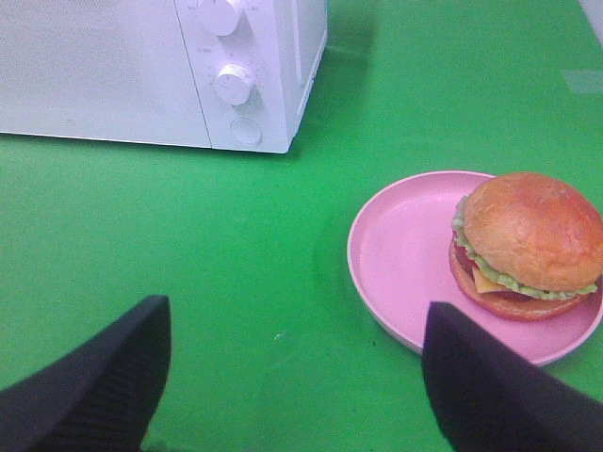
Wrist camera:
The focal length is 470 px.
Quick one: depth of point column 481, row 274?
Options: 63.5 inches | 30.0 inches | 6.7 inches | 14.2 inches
14.2 inches
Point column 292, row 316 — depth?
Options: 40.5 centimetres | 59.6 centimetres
40.5 centimetres
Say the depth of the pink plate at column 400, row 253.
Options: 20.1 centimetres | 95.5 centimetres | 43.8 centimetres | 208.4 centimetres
43.8 centimetres
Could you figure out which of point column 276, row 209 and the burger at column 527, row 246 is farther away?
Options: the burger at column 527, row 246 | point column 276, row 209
point column 276, row 209
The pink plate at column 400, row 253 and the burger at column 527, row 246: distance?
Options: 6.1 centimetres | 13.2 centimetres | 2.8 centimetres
13.2 centimetres
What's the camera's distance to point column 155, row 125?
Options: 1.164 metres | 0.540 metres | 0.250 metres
0.540 metres
